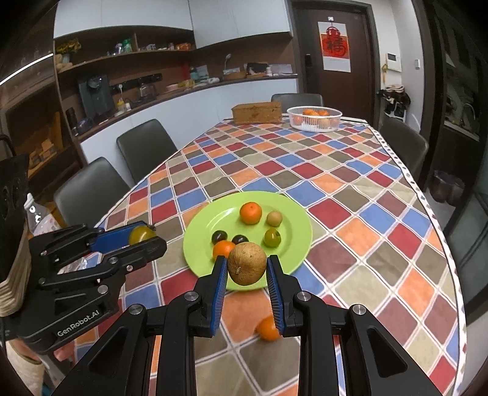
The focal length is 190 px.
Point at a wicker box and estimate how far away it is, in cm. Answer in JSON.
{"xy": [265, 111], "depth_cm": 85.1}
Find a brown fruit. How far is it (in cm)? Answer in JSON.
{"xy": [246, 261], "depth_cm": 10.4}
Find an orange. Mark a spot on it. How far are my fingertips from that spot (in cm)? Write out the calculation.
Where the fingertips would meet: at (248, 261), depth ~ 12.9 cm
Orange: at (251, 212), depth ~ 32.7 cm
Forward = object depth - fingertip depth = 32.7 - 12.9 = 19.8 cm
Right of the fingertips ~ 0.7 cm
Down from the fingertips ~ -3.2 cm
Distance = sqrt(forward**2 + right**2 + down**2) = sqrt(19.8**2 + 0.7**2 + (-3.2)**2) = 20.1 cm
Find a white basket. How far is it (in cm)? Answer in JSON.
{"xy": [322, 124], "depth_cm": 68.3}
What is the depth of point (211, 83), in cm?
176.1
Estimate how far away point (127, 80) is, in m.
1.113
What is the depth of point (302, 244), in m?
0.274
